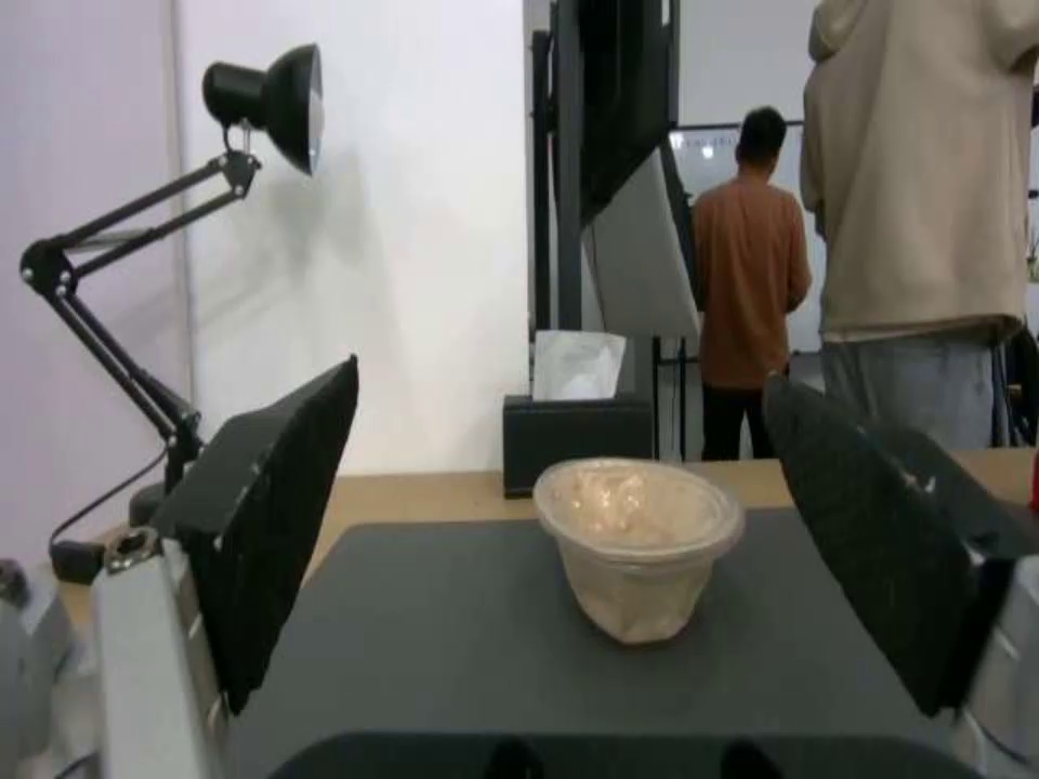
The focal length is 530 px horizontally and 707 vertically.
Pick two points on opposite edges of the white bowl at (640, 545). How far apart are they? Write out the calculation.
Real size ≈ 14.7 cm
Edge pixels: (537, 481), (705, 586)
Size in pixels = √((705 - 537)² + (586 - 481)²) = 198 px
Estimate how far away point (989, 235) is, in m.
0.923
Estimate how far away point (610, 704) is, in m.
0.308
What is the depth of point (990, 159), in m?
0.918
